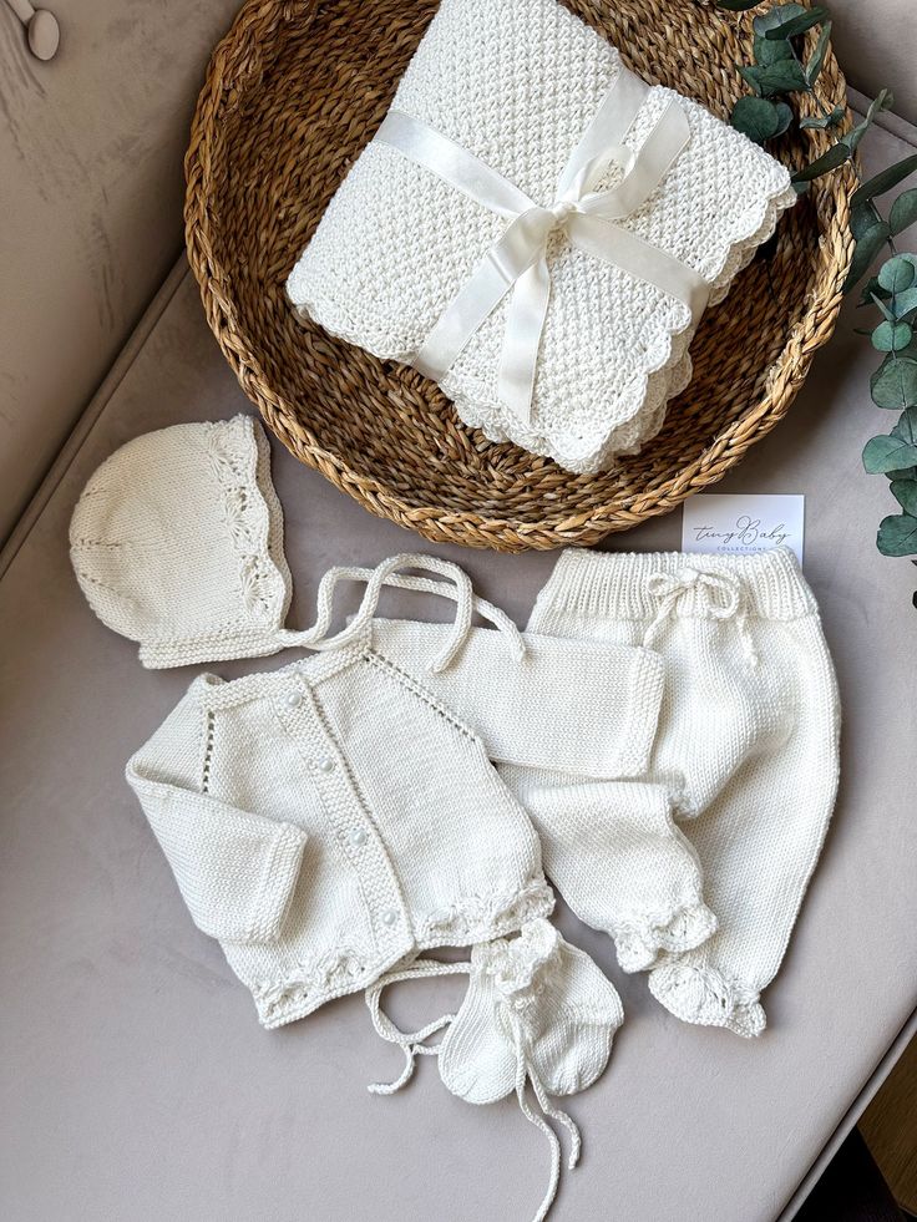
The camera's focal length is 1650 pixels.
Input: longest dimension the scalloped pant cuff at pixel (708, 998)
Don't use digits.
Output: Eighty-five millimetres.
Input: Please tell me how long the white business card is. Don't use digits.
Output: Eighty-six millimetres.
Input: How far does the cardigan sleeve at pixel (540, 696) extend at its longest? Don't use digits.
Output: Two hundred three millimetres.
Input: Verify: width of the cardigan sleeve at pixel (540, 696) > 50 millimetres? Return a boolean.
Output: True
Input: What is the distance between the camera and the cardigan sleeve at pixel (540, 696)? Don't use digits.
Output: One thousand one hundred thirty-nine millimetres.
